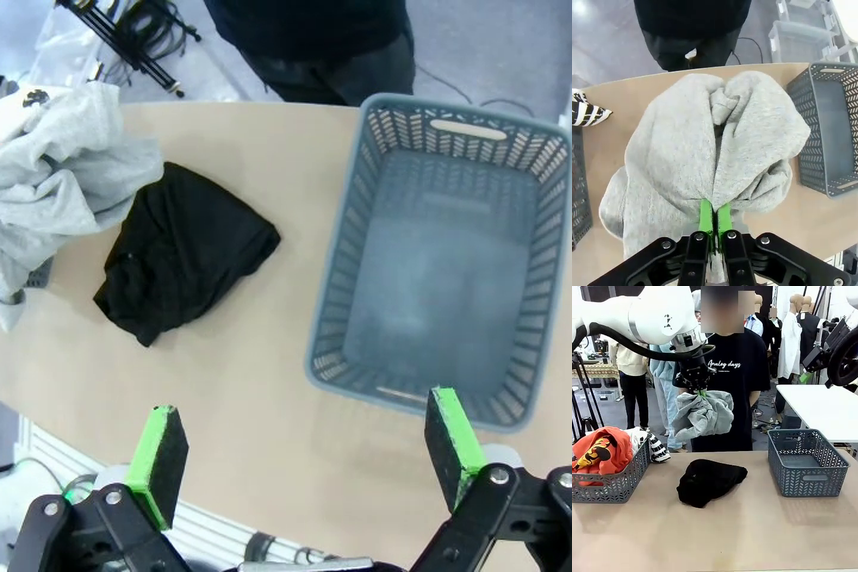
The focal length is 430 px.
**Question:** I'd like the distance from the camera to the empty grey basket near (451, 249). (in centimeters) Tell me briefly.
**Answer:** That's 48.8 cm.

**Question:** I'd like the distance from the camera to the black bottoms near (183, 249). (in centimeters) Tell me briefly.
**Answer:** That's 56.6 cm.

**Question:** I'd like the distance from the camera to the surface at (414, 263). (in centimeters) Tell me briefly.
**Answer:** That's 50.1 cm.

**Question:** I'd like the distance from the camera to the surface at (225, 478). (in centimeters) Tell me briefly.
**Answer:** That's 56.5 cm.

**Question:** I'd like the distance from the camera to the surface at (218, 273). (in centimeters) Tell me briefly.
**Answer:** That's 55.2 cm.

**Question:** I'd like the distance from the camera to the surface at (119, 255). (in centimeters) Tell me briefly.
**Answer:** That's 59.8 cm.

